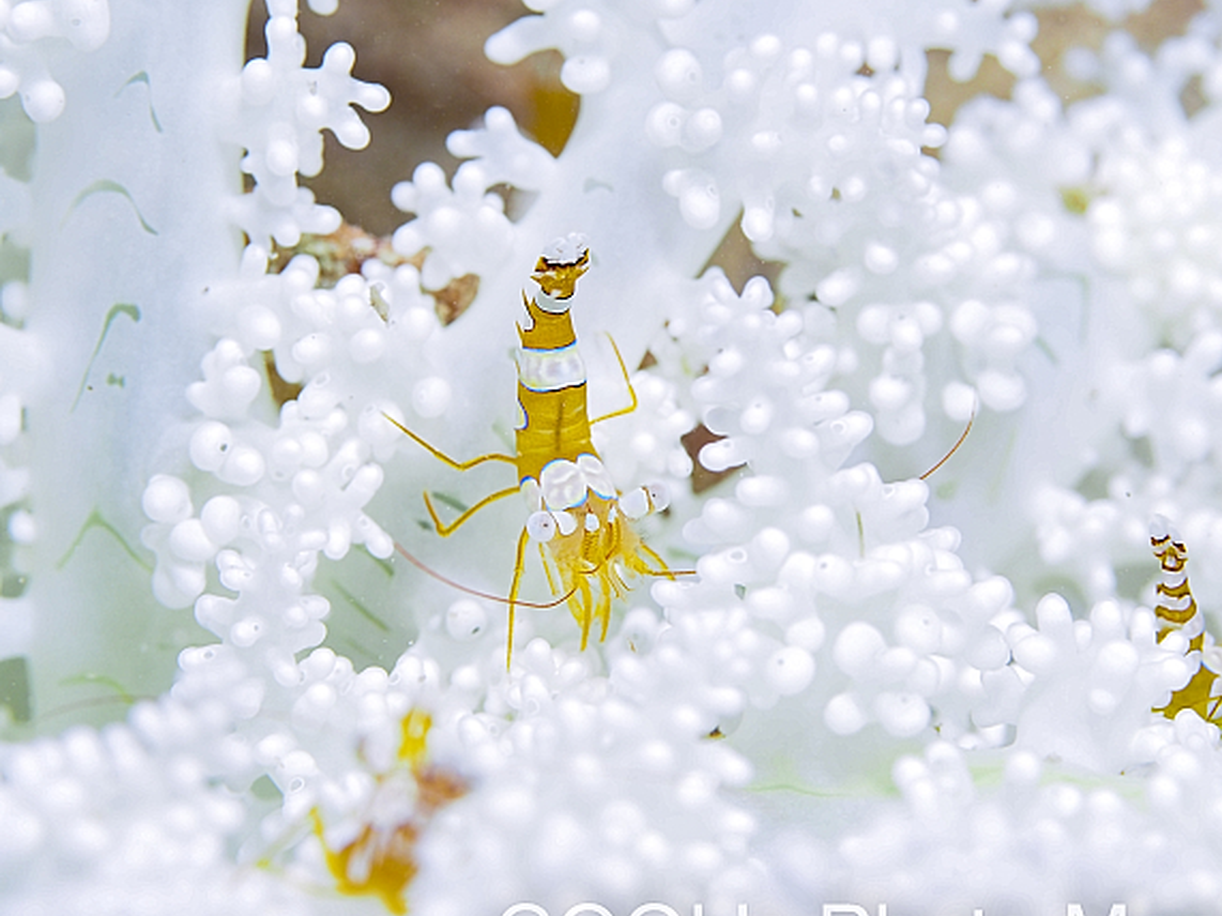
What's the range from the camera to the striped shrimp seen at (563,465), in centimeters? I'd estimate 6.1 centimeters.
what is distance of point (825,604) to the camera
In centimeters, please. Approximately 5.5 centimeters.
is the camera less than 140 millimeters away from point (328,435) yes
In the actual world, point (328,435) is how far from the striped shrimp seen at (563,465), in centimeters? Somewhere around 0.8 centimeters.
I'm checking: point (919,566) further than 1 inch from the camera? yes
